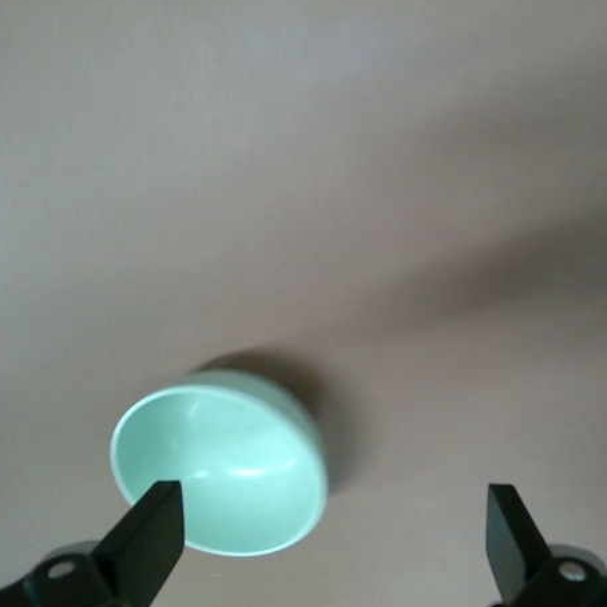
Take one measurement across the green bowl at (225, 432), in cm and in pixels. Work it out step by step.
Actual size ~ 12.0 cm
Edges: (219, 371), (219, 554)
Size in pixels = 554 - 371 = 183 px
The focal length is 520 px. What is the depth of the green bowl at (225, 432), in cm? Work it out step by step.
Distance = focal length * actual size / size in pixels = 520 * 12.0 / 183 = 34.1 cm
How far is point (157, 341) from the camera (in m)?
0.34
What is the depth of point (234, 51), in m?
0.27
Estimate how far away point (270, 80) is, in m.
0.27
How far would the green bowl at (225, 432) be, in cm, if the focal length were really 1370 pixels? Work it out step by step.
Distance = focal length * actual size / size in pixels = 1370 * 12.0 / 183 = 89.8 cm
